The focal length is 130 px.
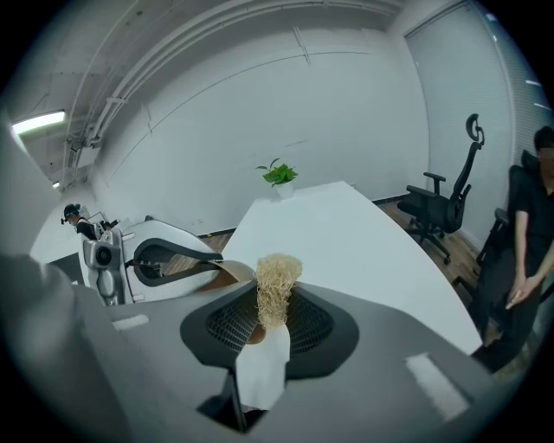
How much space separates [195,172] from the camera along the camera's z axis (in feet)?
5.416

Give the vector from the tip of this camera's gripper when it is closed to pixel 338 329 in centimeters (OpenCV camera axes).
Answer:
(3.5, -0.3, -6.2)

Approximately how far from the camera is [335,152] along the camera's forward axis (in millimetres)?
1351

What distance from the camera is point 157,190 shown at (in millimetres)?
1842

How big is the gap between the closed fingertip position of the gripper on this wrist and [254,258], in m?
0.285

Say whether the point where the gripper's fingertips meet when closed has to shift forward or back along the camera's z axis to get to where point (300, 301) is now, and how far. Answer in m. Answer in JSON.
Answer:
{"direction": "back", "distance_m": 0.025}

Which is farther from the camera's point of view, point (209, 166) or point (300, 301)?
point (209, 166)

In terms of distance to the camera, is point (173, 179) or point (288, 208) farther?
point (173, 179)

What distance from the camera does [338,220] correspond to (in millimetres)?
425

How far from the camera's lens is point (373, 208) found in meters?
0.423

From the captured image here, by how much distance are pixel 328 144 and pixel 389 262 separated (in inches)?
58.29

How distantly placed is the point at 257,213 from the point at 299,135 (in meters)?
1.182

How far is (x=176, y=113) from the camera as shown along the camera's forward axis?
1247mm

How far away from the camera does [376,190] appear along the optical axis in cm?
148.1

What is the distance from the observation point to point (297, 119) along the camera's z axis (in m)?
1.239

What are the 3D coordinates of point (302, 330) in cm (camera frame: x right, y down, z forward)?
(1.9, 8.0, 7.5)

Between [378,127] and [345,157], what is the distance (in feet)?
1.783

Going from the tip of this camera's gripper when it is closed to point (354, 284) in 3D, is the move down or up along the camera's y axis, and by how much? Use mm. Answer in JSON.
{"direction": "down", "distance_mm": 81}

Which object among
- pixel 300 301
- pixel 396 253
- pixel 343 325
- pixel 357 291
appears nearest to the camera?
pixel 343 325

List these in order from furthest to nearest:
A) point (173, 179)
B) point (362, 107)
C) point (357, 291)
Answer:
point (173, 179)
point (362, 107)
point (357, 291)

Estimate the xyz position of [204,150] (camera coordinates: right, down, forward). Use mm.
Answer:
(-947, -901, 1493)

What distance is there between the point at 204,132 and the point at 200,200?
990 millimetres

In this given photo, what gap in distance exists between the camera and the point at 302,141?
1.354 meters

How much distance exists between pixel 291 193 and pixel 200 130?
5.253 ft

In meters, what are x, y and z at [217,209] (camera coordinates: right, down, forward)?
(-0.908, -0.127, 1.925)

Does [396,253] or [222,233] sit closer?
[396,253]

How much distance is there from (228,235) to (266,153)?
1.376m
